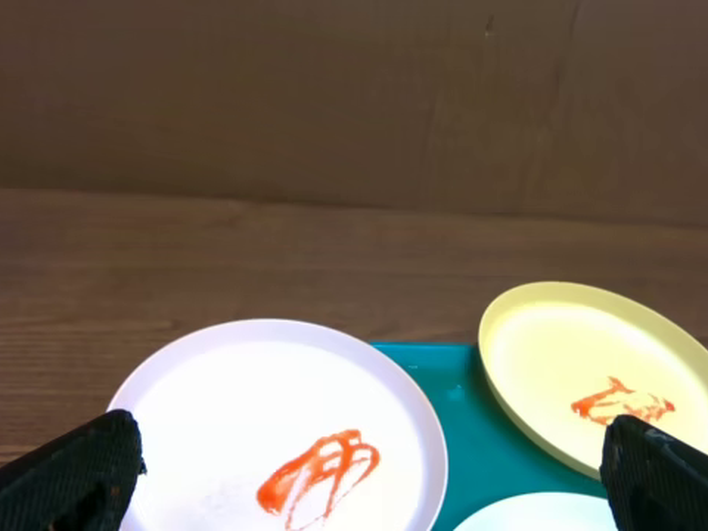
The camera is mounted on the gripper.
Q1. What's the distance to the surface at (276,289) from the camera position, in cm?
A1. 44.6cm.

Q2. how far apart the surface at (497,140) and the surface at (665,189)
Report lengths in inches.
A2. 10.5in.

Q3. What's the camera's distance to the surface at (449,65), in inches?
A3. 21.5in.

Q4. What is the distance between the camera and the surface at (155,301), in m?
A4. 0.413m.

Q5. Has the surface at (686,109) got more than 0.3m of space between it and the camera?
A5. Yes.

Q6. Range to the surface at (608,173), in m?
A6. 0.634m.

